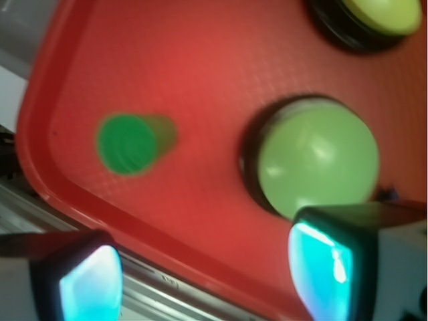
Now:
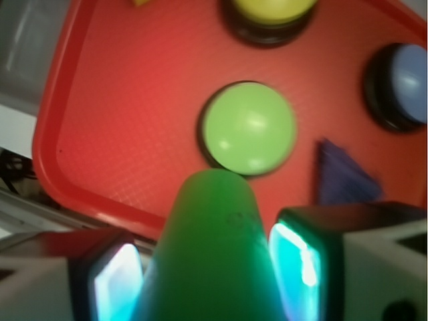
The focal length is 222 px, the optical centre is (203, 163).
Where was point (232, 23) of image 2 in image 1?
[318, 8]
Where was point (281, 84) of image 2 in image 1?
[358, 105]
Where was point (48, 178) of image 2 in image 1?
[34, 167]
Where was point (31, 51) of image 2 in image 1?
out of view
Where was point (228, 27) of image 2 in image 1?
[310, 12]
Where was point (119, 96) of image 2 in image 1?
[143, 75]
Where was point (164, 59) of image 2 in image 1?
[215, 37]
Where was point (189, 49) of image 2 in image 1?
[252, 30]
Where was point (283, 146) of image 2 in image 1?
[355, 193]
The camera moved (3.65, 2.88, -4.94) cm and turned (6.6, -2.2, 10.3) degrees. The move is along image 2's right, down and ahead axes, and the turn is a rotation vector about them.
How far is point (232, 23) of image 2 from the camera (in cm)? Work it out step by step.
Same point in image 1: (318, 8)
Lens distortion: too large to triangulate
Depth by eye ≈ 19.2 cm
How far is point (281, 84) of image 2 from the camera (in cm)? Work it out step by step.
Same point in image 1: (358, 105)
Lens distortion: too large to triangulate
Depth by eye ≈ 20.0 cm
